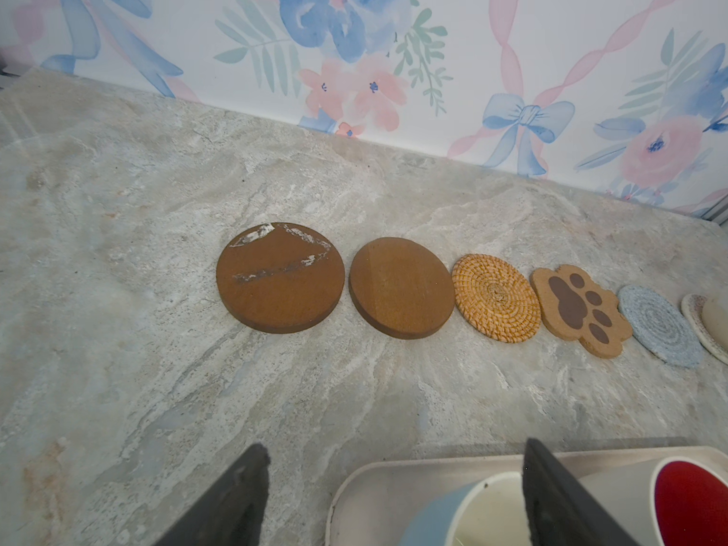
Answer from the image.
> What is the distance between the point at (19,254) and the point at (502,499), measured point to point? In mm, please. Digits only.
369
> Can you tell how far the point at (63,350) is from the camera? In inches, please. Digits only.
9.2
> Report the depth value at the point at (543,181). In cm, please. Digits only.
51.9
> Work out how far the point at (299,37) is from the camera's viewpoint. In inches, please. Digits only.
15.9
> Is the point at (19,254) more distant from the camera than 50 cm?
no
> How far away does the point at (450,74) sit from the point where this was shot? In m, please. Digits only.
0.435
